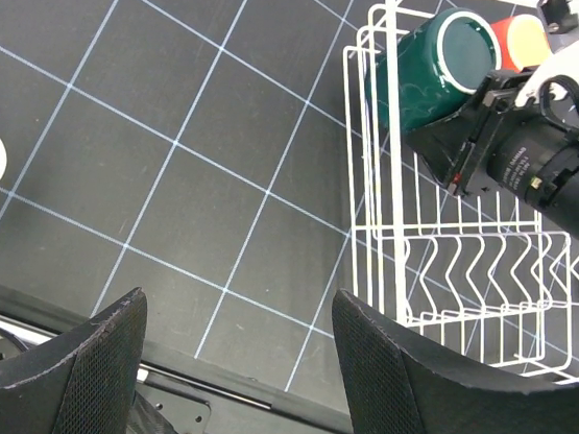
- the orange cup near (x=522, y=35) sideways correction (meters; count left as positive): -0.253
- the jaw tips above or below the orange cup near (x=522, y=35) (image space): below
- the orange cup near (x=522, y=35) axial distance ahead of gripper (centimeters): 29.9
